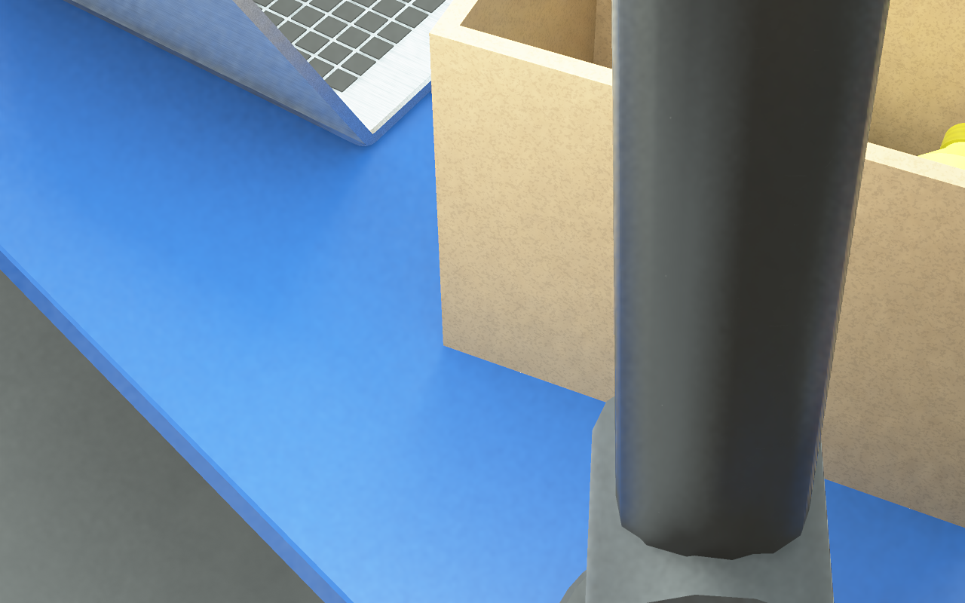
* **closer to viewer the surface at x=196, y=291 vs the surface at x=503, y=73:** the surface at x=503, y=73
* **the surface at x=431, y=134 distance from lens:** 976 millimetres
* **camera depth of the surface at x=860, y=305:** 704 millimetres
